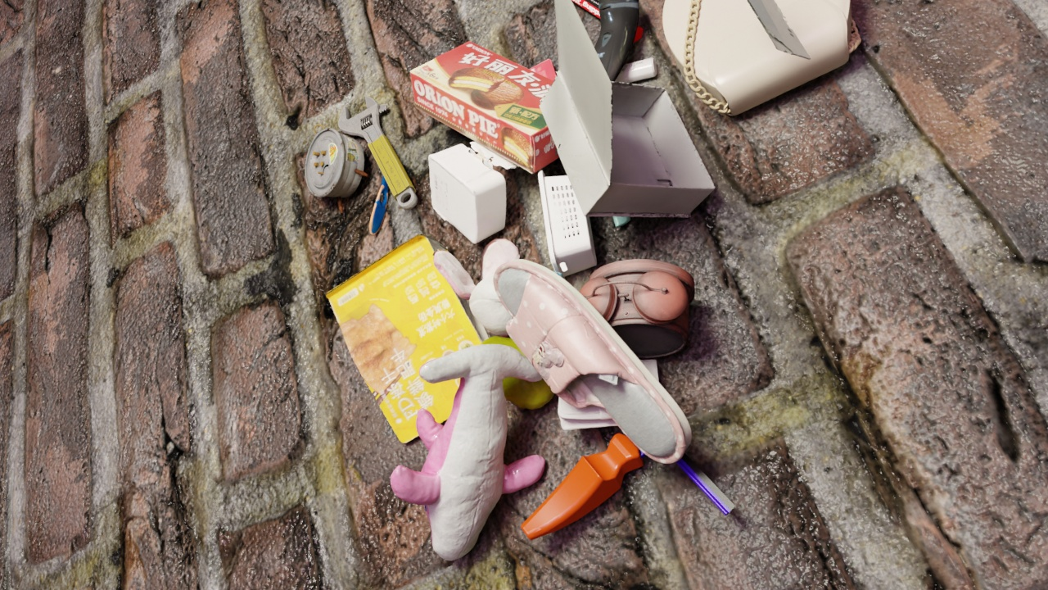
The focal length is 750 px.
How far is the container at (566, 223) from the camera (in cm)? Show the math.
Edge pixels: (559, 175), (575, 273)
Physical span across the view ~ 12.3 cm
Span in the image = sqrt((575 - 559)**2 + (273 - 175)**2) = 99 px
Depth = focal length * physical span / span in the image = 750 * 12.3 / 99 = 93.2 cm
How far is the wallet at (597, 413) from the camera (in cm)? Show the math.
Edge pixels: (560, 422), (658, 376)
Physical span across the view ~ 12.2 cm
Span in the image = sqrt((658 - 560)**2 + (422 - 376)**2) = 108 px
Depth = focal length * physical span / span in the image = 750 * 12.2 / 108 = 84.7 cm
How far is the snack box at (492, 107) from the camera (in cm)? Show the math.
Edge pixels: (410, 71), (558, 156)
Physical span across the view ~ 22.4 cm
Span in the image = sqrt((558 - 410)**2 + (156 - 71)**2) = 171 px
Depth = focal length * physical span / span in the image = 750 * 22.4 / 171 = 98.2 cm
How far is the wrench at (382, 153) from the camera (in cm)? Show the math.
Edge pixels: (341, 109), (416, 205)
Physical span across the view ~ 18.2 cm
Span in the image = sqrt((416 - 341)**2 + (205 - 109)**2) = 122 px
Depth = focal length * physical span / span in the image = 750 * 18.2 / 122 = 111.9 cm
